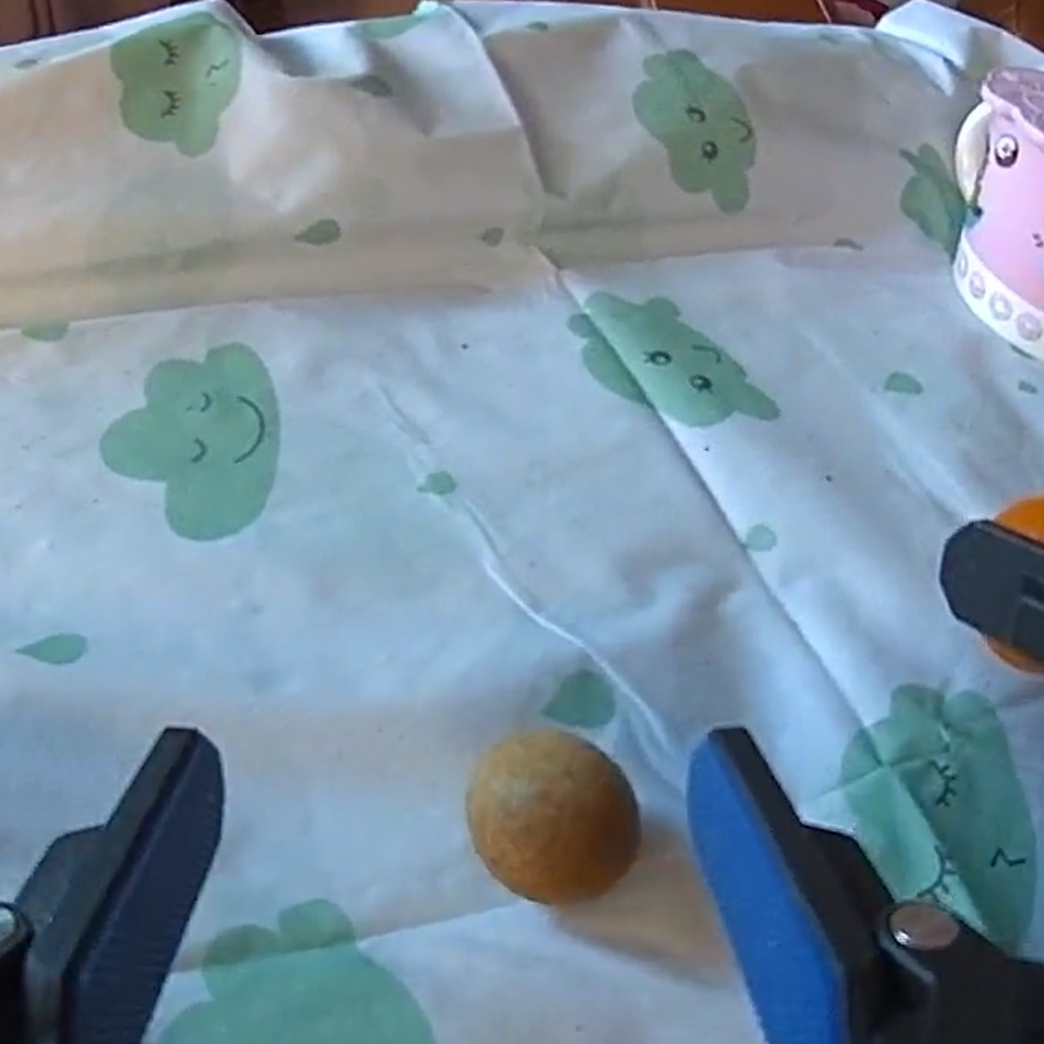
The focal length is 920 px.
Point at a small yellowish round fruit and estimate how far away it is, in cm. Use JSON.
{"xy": [553, 814], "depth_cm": 13.2}
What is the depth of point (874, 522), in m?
0.205
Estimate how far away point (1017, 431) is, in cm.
23.8
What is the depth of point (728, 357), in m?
0.250
